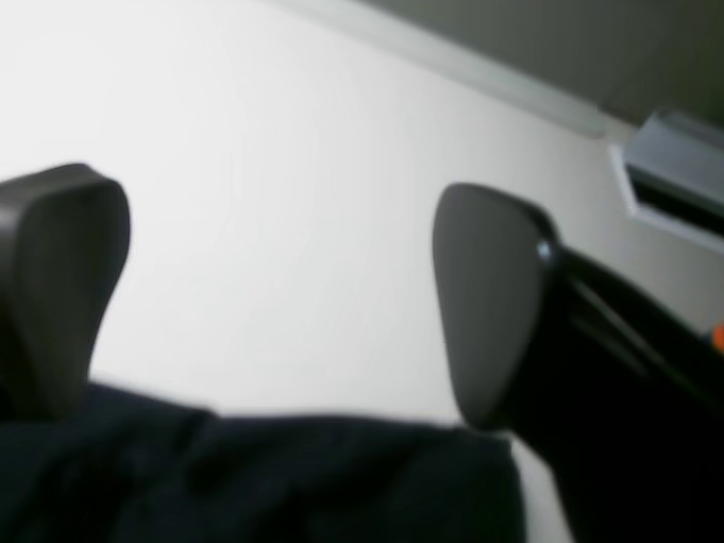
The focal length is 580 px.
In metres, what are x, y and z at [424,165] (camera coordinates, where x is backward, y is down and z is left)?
(-0.424, -0.075, -0.042)

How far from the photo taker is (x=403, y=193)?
396mm

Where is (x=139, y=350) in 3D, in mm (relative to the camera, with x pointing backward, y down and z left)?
(-257, 37, 102)

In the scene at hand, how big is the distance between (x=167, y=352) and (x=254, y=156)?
142 millimetres

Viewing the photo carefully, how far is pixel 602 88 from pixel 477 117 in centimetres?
18.2

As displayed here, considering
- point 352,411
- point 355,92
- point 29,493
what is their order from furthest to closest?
point 355,92 → point 352,411 → point 29,493

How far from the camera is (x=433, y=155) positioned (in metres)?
0.434

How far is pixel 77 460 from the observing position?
0.721ft

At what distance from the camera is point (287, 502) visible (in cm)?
25.3

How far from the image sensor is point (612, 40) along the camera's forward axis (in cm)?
56.4

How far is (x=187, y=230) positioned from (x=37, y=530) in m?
0.158

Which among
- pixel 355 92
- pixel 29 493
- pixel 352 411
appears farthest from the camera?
pixel 355 92

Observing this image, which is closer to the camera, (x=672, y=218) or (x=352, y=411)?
(x=352, y=411)

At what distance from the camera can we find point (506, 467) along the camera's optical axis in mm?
317

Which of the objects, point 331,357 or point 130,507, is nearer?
point 130,507

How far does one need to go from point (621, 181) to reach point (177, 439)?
17.55 inches

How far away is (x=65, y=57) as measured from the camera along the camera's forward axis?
32.3 centimetres

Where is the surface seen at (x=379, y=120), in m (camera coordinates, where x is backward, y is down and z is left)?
(-0.426, -0.109, -0.011)

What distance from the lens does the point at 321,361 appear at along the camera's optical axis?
0.302 meters

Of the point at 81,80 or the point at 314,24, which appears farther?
the point at 314,24

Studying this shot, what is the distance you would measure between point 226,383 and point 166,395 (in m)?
0.030

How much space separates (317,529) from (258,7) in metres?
0.365

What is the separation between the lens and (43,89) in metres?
0.304
